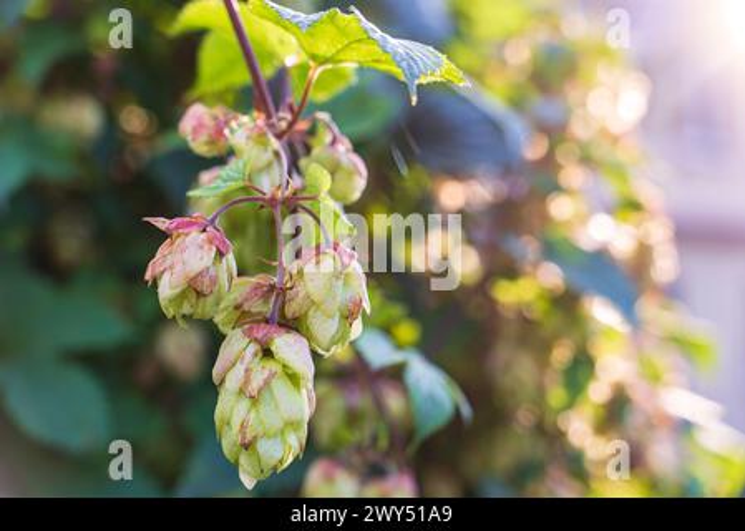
Q: Give an estimate of the overall length of the green hop cone seen at [262, 399].
A: About 3.8 cm
Q: Which is the far one, the reddish hop stem seen at [279, 264] or the serrated green leaf seen at [432, 397]?
A: The serrated green leaf
Q: Could a parallel gripper set to 4 cm close around the green hop cone seen at [262, 399]? (yes/no)
A: Yes
Q: how big is the reddish hop stem seen at [279, 264] lengthwise
A: About 2.8 cm
Q: What's the camera depth reading for the green hop cone seen at [262, 399]?
A: About 34.6 cm
